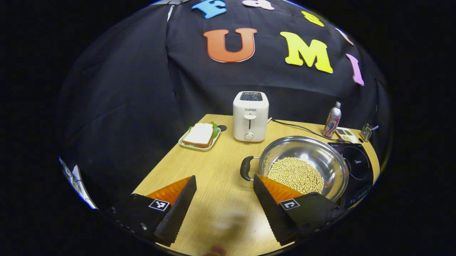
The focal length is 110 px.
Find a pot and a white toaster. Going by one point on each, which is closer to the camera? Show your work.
Pot: at (303, 148), depth ≈ 27.9 cm
White toaster: at (250, 103), depth ≈ 33.4 cm
Comparison: 27.9 < 33.4
Answer: pot
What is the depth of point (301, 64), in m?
0.430
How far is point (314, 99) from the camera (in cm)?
52.3
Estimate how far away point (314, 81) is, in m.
0.462
